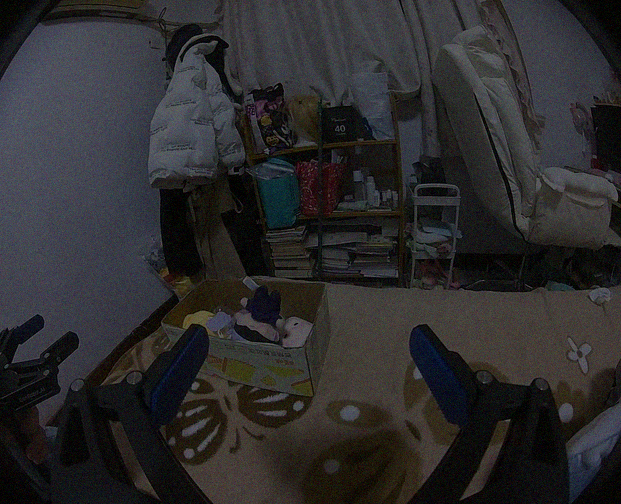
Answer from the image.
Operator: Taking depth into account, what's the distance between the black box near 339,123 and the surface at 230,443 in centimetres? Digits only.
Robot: 109.5
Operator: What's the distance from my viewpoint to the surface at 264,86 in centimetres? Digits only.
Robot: 103.6
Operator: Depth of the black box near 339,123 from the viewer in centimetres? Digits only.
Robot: 91.1
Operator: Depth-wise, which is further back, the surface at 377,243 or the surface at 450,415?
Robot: surface at 377,243
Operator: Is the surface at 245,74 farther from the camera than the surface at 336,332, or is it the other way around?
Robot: surface at 245,74
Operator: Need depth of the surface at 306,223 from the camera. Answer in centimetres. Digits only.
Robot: 117.3
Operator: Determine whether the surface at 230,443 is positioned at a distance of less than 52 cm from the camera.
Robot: yep
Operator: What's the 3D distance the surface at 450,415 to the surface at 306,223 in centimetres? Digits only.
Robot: 113.7
